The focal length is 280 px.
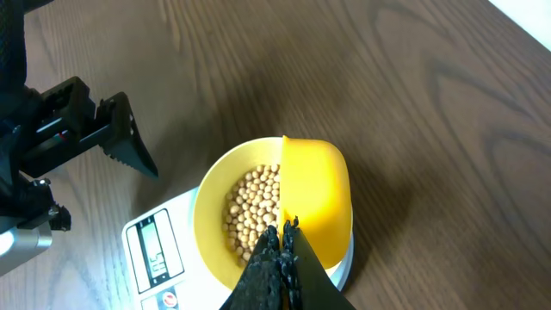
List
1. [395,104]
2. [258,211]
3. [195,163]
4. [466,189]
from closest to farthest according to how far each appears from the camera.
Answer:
1. [258,211]
2. [466,189]
3. [395,104]
4. [195,163]

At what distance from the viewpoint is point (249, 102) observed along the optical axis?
33.7 centimetres

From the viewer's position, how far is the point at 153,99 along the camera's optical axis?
367 mm

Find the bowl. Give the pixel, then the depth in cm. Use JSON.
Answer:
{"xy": [211, 214], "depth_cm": 23.2}

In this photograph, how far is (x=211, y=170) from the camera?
0.22 metres

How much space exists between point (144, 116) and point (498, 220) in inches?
15.83

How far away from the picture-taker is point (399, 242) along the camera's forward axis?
258mm

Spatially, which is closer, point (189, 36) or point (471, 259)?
point (471, 259)

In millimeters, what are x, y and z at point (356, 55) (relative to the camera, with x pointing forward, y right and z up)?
(331, 100, 116)

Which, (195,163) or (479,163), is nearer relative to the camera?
(479,163)

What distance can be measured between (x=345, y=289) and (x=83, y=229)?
11.82 inches

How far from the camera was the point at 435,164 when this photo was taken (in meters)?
0.27

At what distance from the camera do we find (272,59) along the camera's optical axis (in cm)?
35.1

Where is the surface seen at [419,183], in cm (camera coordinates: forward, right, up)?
(27.1, 14.3, -2.9)

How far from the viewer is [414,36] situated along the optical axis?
0.32 meters

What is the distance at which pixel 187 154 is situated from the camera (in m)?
0.33

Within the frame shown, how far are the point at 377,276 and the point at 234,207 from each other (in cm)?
14.4

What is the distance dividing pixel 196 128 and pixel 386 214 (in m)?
0.23

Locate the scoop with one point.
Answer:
(318, 194)
